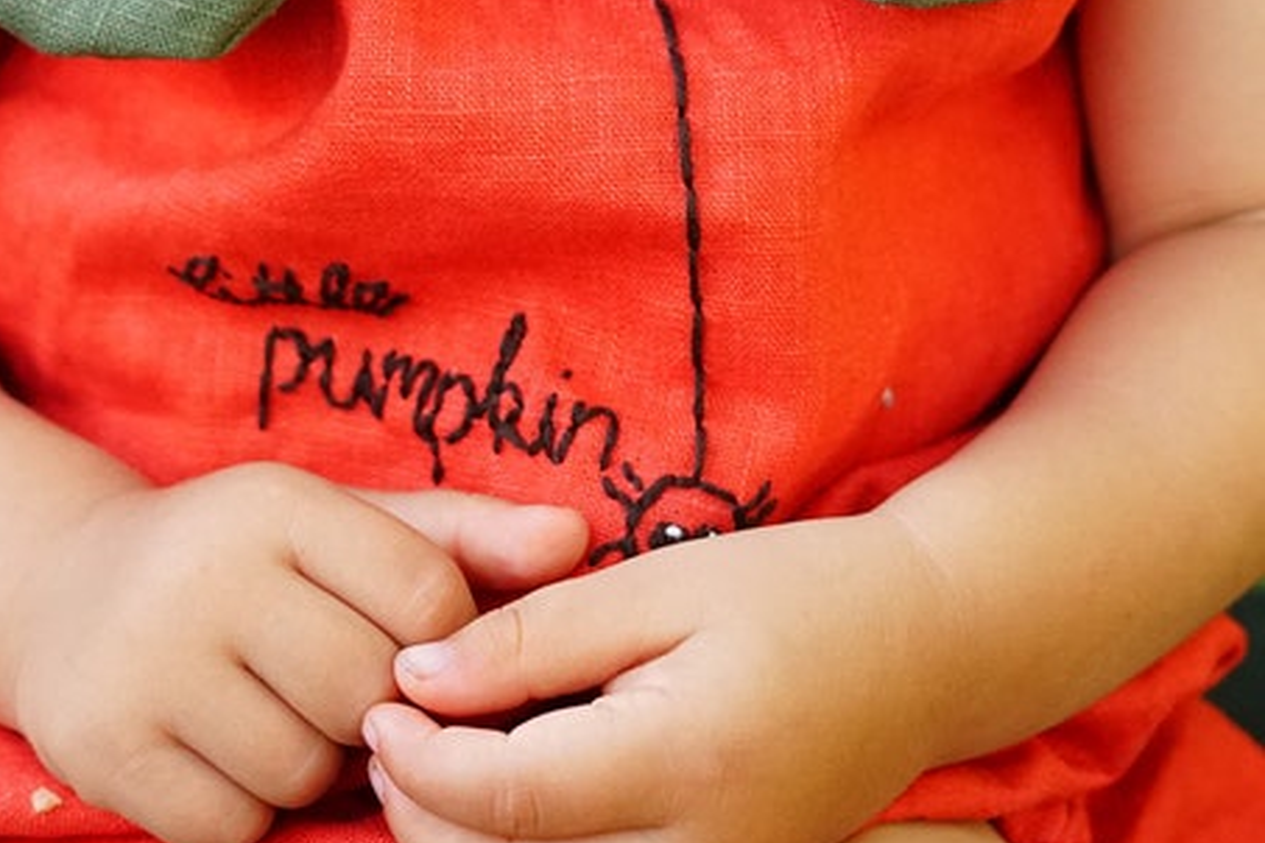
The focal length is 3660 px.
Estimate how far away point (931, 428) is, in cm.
66.0
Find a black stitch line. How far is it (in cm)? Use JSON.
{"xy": [666, 26], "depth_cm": 61.8}
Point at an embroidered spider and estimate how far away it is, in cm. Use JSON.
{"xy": [677, 512], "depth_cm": 61.9}
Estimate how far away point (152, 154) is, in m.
0.655
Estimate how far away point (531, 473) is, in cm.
62.8
